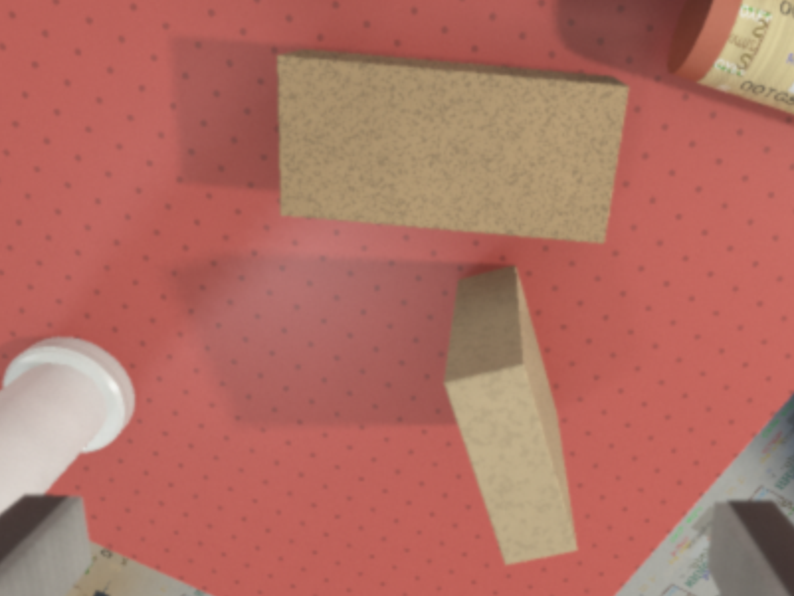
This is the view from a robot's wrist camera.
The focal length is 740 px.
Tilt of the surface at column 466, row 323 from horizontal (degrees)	90
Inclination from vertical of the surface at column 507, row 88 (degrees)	88
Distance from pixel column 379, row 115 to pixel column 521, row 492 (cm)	22.3
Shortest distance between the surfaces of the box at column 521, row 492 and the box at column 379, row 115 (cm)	3.9
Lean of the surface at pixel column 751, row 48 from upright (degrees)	77
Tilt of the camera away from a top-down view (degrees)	23
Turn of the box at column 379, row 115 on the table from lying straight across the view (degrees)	2
